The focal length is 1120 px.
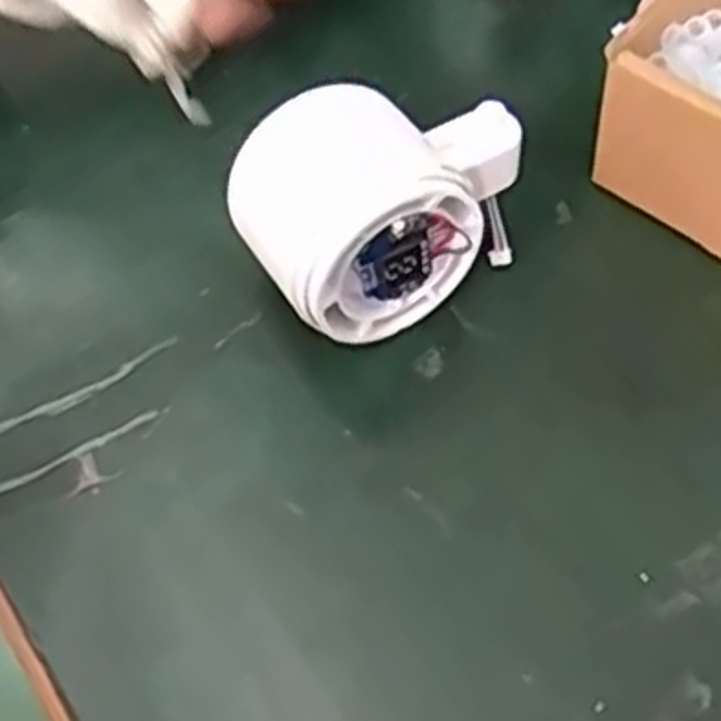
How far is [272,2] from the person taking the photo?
0.374 metres

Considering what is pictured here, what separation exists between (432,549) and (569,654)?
0.043 metres

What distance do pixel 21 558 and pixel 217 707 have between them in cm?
6.4

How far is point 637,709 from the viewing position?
26.6 centimetres

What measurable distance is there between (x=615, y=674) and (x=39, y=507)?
0.152 meters

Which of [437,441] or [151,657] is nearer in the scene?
[151,657]

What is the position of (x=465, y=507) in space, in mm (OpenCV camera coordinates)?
(28, 39, 298)

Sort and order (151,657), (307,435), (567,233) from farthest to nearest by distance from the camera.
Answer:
1. (567,233)
2. (307,435)
3. (151,657)

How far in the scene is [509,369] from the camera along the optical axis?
32.5 centimetres

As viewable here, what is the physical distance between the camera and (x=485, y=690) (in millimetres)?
269

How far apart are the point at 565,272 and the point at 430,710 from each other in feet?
0.466

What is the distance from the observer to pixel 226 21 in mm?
366

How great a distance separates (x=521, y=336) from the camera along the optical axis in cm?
33.1

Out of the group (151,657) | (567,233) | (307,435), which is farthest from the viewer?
(567,233)

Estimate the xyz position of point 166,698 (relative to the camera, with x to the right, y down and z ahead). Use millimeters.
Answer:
(-46, 80, 273)

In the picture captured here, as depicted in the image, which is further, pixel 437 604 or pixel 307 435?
pixel 307 435

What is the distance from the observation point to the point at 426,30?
16.89 inches

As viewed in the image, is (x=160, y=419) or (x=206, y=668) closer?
(x=206, y=668)

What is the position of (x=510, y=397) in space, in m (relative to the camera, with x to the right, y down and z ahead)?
(0.043, 0.010, 0.318)

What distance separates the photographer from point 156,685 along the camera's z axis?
27.3 centimetres

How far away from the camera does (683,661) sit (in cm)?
27.2

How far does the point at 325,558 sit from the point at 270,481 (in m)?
0.027

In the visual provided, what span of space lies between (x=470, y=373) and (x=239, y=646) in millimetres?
101
